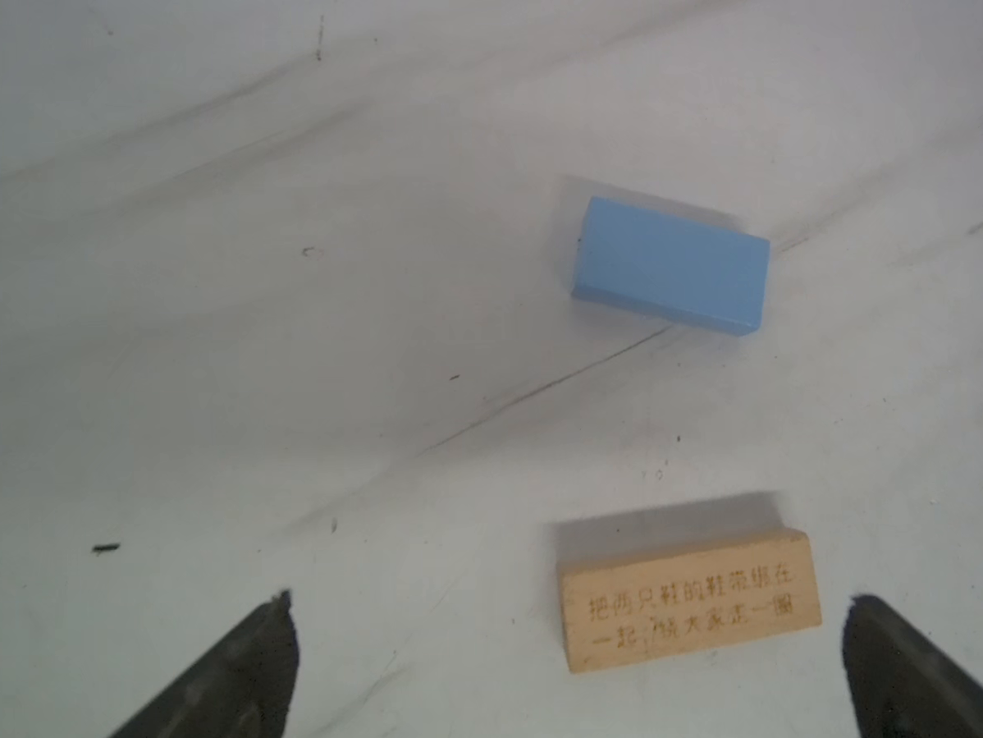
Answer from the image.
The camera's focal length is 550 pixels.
How much distance lies between the light blue rectangular block at (672, 268) and the engraved tan block at (705, 596), point to point? Give it in m. Round it.
=> Approx. 0.09 metres.
Actual length of the light blue rectangular block at (672, 268), please. Give it in m. Round it.
=> Approx. 0.06 metres.
Check whether the light blue rectangular block at (672, 268) measures more than 0.041 metres from side to side.
=> No.
depth of the light blue rectangular block at (672, 268)
Give it in m. Round it.
=> Approx. 0.17 metres.
Work out how long the engraved tan block at (705, 596) is. Give it in m. Round it.
=> Approx. 0.07 metres.
